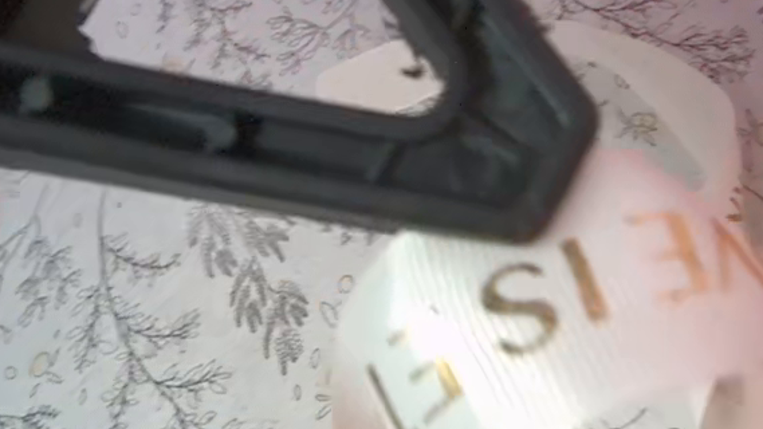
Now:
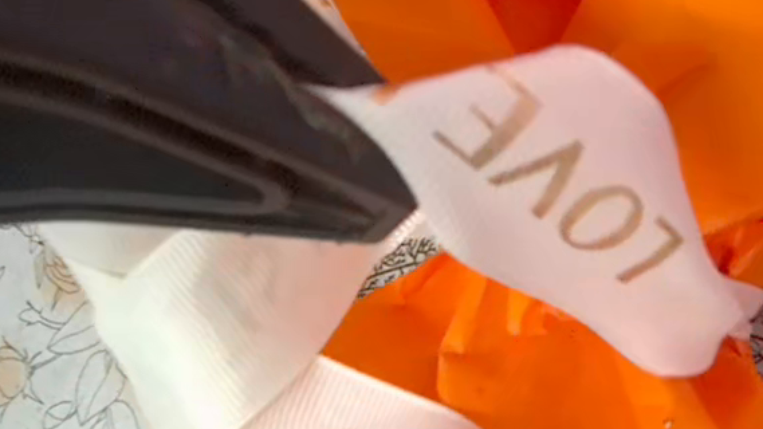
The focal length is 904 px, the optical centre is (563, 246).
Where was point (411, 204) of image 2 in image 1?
moved
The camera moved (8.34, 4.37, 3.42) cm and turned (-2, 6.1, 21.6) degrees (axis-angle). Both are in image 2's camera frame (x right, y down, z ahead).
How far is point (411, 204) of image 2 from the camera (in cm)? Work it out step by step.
In image 1: it moved, so can't triangulate
Estimated depth ≈ 9.1 cm
